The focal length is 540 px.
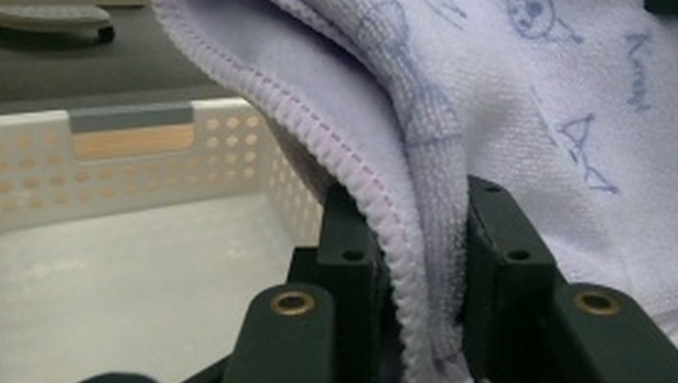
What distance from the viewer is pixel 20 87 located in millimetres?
1533

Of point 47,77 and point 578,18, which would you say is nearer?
point 578,18

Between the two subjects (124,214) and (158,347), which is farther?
(124,214)

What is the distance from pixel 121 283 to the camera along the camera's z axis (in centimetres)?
34.8

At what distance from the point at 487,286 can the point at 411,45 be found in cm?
4.1

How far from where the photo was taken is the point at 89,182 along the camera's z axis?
1.219ft

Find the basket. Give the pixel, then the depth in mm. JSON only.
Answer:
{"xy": [84, 251], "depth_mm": 363}

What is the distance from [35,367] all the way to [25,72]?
61.86 inches

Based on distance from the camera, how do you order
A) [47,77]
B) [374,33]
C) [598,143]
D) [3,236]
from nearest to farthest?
[374,33] → [598,143] → [3,236] → [47,77]

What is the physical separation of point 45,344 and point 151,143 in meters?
0.179

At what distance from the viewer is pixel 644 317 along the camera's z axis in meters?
0.067

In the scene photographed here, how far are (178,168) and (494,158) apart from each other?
1.048 feet

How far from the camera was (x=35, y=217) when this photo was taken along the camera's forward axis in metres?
0.366

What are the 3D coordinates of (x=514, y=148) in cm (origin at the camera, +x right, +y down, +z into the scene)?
(3.9, -1.0, 11.7)

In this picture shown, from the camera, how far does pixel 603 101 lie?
6.72 inches

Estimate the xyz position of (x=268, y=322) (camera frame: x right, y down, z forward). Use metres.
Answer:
(-0.009, 0.016, 0.067)

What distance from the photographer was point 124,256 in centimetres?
36.5

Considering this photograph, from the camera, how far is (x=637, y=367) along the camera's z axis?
0.191 feet
